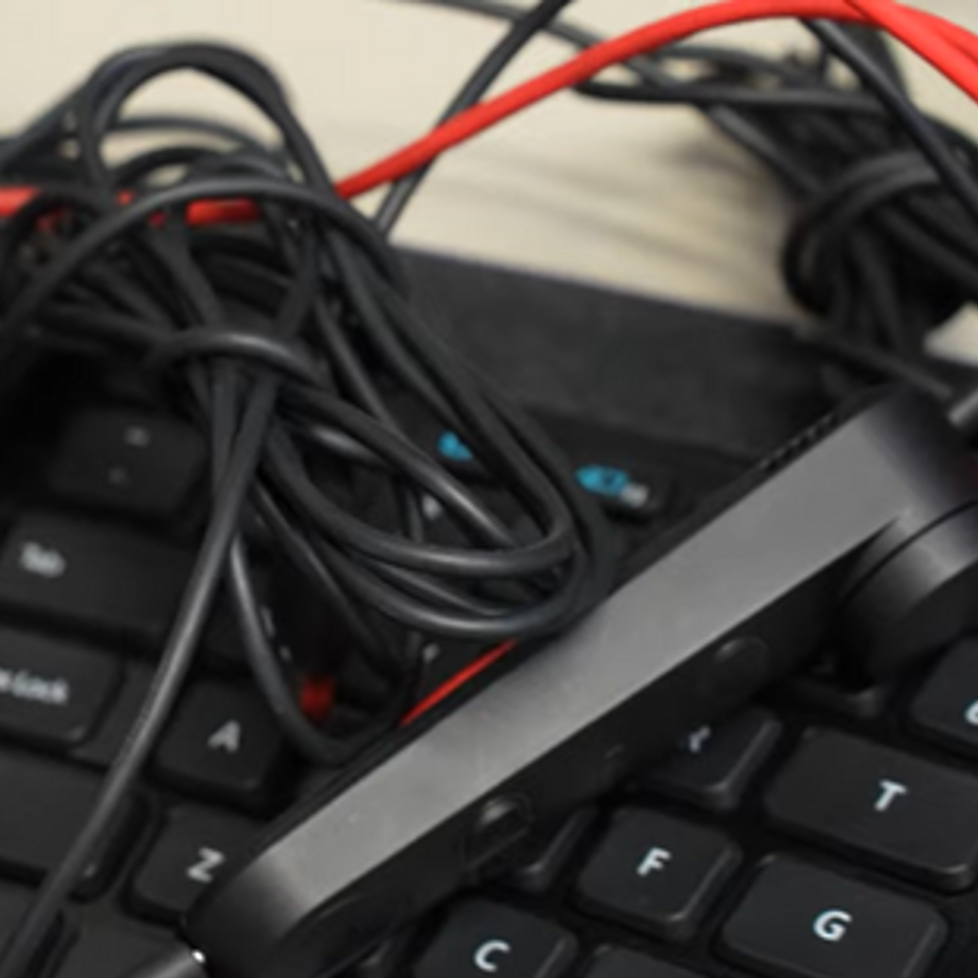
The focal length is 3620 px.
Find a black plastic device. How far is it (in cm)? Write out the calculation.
Location: (629, 692)
Opposite edges: (206, 963), (976, 465)
Apparent size = sqrt((976 - 206)^2 + (963 - 465)^2) = 917 px
True size ≈ 8.3 cm
Depth = focal length * true size / apparent size = 3620 * 8.3 / 917 = 32.8 cm
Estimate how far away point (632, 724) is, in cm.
32.9
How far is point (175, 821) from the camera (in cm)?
34.4
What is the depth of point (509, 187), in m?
0.417
